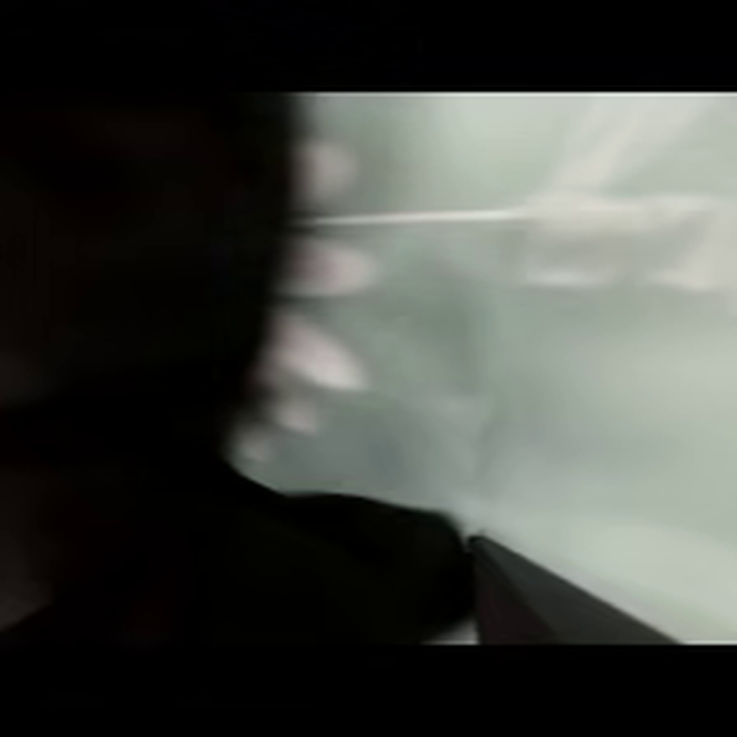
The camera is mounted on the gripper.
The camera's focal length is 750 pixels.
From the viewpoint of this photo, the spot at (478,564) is 181mm away.
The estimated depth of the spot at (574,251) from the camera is 141mm.
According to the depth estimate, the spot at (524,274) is 148mm from the camera.
